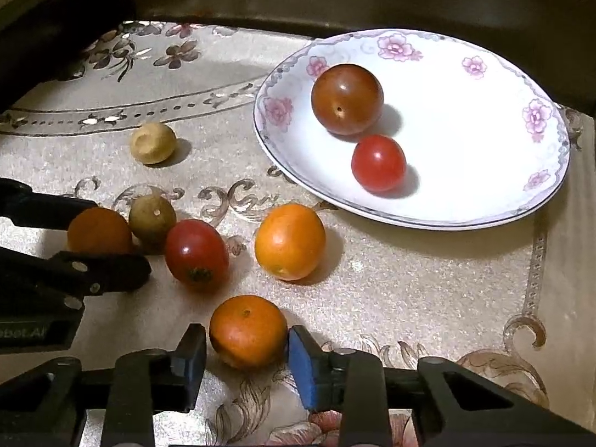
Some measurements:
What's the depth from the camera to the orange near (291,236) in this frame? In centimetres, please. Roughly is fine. 17 cm
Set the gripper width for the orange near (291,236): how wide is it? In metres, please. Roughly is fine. 0.03 m
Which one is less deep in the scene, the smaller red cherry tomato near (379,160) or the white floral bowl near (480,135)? the smaller red cherry tomato
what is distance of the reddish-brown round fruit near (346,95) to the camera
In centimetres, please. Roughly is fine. 20 cm
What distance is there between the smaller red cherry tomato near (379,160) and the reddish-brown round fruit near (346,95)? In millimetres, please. 45 mm
